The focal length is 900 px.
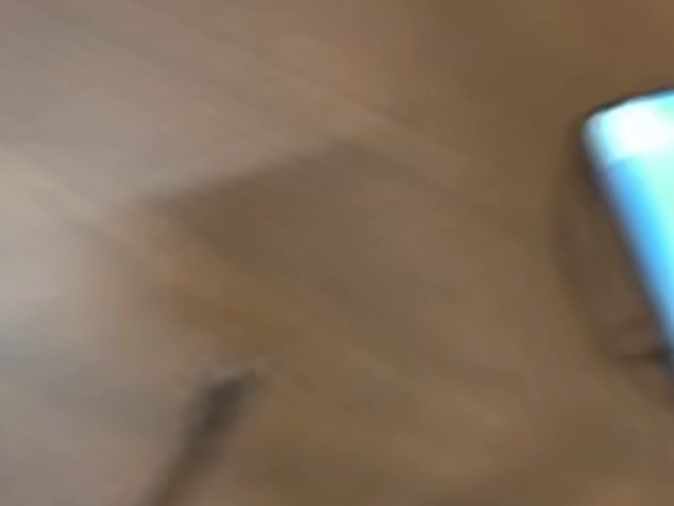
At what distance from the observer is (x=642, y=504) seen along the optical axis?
1.800 feet

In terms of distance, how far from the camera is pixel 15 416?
13.66 inches

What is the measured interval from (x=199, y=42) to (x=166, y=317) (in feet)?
0.41

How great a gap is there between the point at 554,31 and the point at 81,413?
350 millimetres

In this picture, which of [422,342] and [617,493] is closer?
[422,342]

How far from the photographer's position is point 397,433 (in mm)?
448

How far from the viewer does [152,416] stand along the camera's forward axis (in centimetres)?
37.8

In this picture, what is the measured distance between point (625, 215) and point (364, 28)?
21.1cm

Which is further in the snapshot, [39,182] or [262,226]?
[262,226]

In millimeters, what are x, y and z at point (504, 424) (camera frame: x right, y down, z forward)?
(91, 93, 488)

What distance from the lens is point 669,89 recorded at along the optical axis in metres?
0.59

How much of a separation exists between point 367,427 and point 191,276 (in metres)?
0.12

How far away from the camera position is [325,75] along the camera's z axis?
43.7 cm

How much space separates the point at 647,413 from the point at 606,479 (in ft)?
0.18

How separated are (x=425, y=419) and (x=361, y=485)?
0.161 ft

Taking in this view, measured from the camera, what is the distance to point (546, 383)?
1.666 feet

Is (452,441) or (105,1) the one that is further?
(452,441)

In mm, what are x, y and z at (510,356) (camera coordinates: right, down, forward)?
(96, 57, 494)

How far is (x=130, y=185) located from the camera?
1.241ft

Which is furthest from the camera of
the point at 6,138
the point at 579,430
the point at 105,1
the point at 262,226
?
the point at 579,430

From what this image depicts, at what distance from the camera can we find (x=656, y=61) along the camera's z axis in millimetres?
586

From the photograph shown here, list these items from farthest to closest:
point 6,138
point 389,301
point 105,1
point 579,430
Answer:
point 579,430, point 389,301, point 105,1, point 6,138

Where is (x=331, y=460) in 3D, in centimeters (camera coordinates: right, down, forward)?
(-0.3, 9.8, 42.5)
